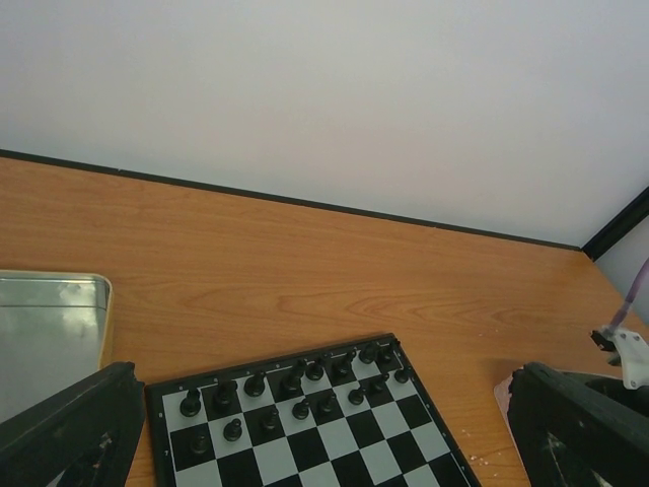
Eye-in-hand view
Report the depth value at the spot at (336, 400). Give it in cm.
39.4 centimeters
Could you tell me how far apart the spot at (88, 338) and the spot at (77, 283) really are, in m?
0.053 meters
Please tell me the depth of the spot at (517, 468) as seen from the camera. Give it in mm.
422 millimeters
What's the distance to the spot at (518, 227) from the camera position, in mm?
808 millimeters
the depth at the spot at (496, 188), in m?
0.721 meters
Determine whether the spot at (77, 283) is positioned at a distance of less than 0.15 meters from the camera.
nope
